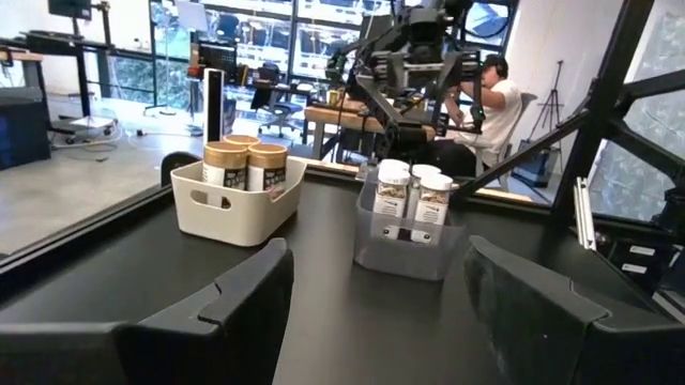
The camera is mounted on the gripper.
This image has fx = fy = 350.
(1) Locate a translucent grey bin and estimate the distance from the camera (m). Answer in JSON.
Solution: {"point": [412, 241], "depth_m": 0.43}
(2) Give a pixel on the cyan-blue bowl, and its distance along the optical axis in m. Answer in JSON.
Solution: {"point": null, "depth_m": null}
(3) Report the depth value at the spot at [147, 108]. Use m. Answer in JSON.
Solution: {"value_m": 3.83}
